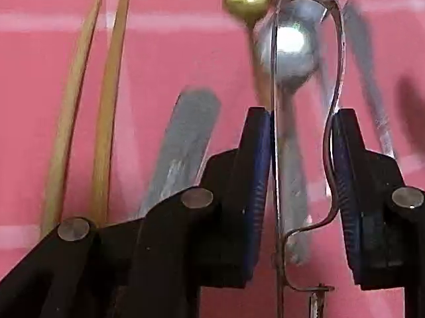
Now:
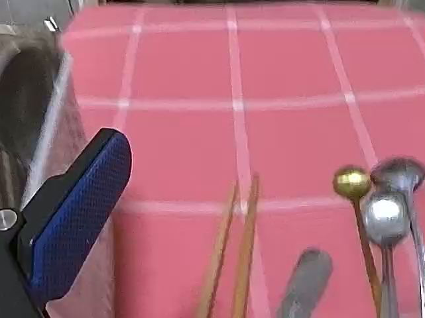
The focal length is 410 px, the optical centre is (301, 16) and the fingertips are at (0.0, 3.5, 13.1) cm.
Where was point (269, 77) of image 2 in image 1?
out of view
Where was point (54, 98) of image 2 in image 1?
out of view
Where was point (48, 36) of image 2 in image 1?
out of view
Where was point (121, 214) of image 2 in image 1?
out of view
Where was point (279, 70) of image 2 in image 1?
out of view
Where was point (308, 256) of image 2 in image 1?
[189, 93]
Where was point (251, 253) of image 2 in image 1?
[117, 85]
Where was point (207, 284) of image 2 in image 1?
[62, 126]
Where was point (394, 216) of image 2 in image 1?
[296, 51]
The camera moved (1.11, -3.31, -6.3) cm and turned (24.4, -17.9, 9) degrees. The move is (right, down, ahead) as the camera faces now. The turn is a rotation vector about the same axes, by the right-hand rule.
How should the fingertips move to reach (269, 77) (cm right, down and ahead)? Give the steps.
Match in image 1: out of view, so can't triangulate
Estimated depth ≈ 38.4 cm
Right of the camera = (x − centre x) × depth ÷ focal length = (269 − 301) × 38.4 ÷ 410 = -3.0 cm
Down from the camera = (y − centre y) × depth ÷ focal length = (77 − 16) × 38.4 ÷ 410 = 5.7 cm
From the fingertips = (right, down, depth) − fingertips = (-3.0, 5.7, 38.4) − (0.0, 3.5, 13.1) = (-3.0, 2.2, 25.3) cm
Would the fingertips close on that exact spot? no
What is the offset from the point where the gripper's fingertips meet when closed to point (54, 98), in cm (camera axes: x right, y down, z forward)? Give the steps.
Match in image 1: out of view, so can't triangulate
Estimated depth ≈ 14.6 cm
Right of the camera ≈ -10.3 cm
Down from the camera ≈ 3.4 cm
From the fingertips = (right, down, depth) − fingertips = (-10.3, 3.4, 14.6) − (0.0, 3.5, 13.1) = (-10.3, -0.1, 1.5) cm
Would the fingertips close on that exact spot? no
